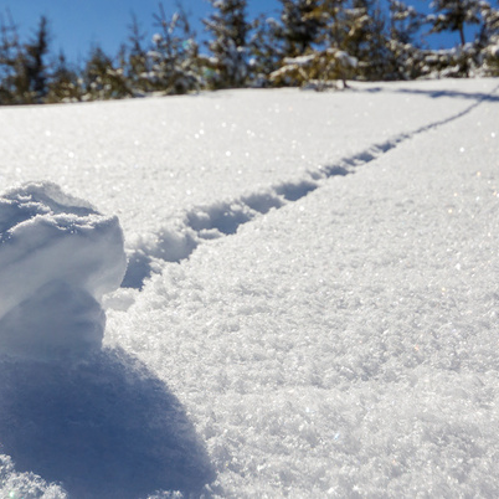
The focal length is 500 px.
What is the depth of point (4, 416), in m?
0.31
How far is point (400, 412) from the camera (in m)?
0.34
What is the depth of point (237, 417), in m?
0.33
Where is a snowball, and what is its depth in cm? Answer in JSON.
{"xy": [40, 274], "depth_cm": 36.2}
